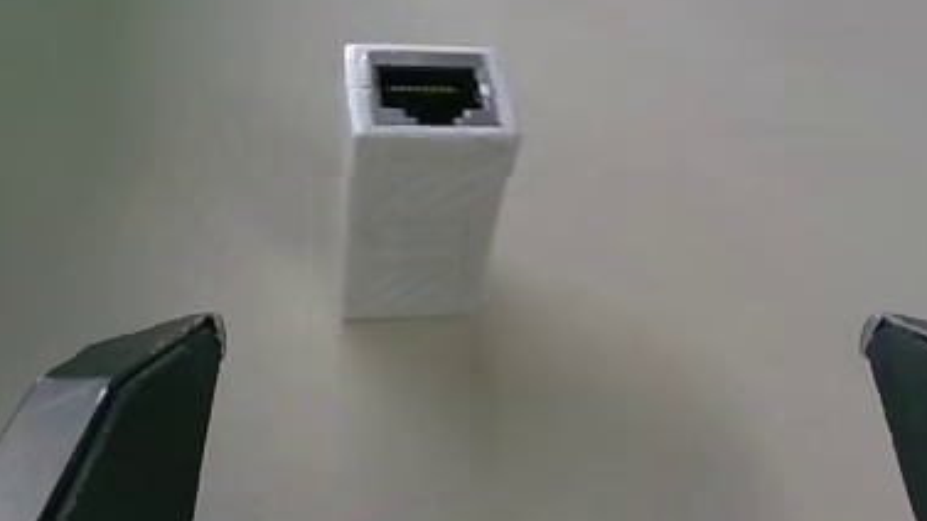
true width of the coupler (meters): 0.02
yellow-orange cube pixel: no yellow-orange cube visible
